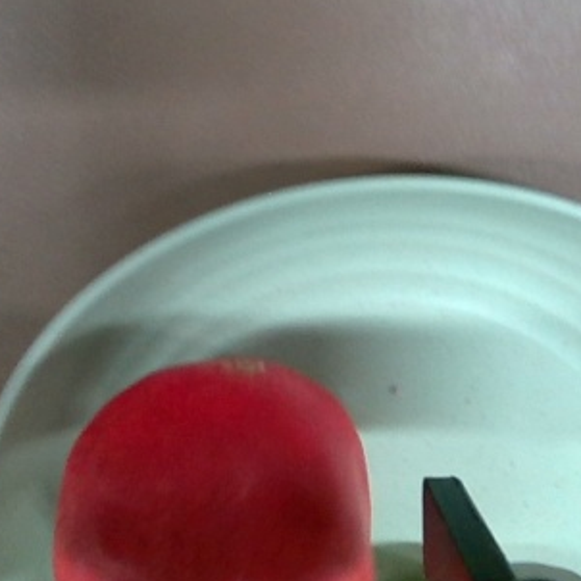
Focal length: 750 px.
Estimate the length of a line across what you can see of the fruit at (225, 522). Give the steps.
True span ≈ 6.8 cm
Opposite edges: (56, 522), (370, 522)
Apparent span = 370 - 56 = 314 px
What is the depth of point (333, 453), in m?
0.162
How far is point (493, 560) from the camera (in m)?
0.117
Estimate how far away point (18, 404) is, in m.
0.196
